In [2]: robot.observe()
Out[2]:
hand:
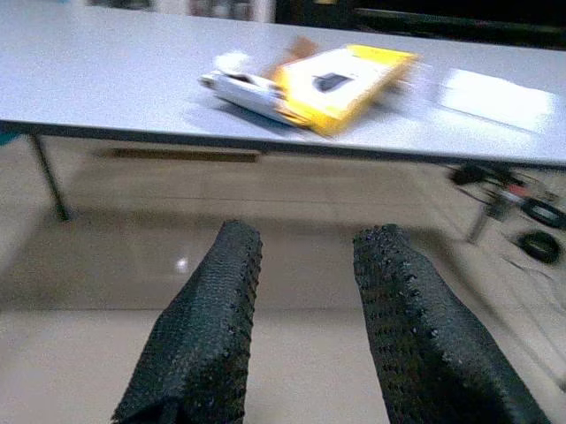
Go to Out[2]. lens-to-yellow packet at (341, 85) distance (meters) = 0.45
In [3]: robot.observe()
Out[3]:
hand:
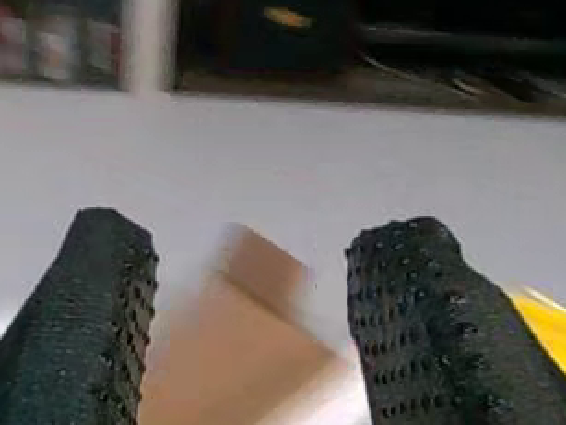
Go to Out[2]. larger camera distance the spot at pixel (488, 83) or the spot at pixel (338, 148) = spot at pixel (488, 83)
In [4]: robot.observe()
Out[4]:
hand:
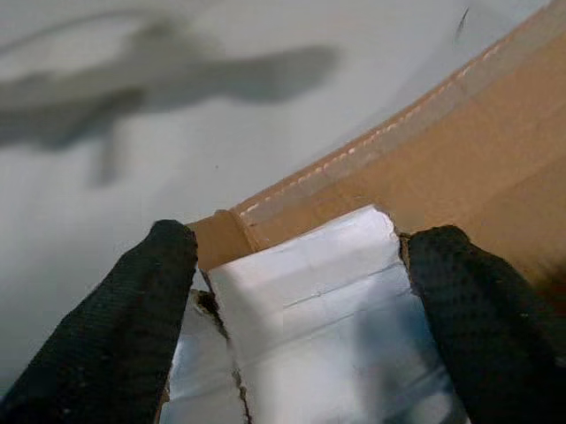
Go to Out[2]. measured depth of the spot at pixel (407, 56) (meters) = 0.47
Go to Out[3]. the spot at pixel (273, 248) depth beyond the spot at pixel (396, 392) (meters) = 0.27
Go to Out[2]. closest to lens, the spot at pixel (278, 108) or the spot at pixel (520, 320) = spot at pixel (278, 108)
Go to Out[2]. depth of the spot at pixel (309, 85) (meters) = 0.44
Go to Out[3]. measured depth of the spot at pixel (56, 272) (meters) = 0.08
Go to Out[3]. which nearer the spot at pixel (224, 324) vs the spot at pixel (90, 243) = spot at pixel (90, 243)
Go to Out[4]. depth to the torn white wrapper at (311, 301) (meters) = 0.10
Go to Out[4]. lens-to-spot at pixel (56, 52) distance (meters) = 0.21
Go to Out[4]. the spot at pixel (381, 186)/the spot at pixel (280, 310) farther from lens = spot at pixel (381, 186)
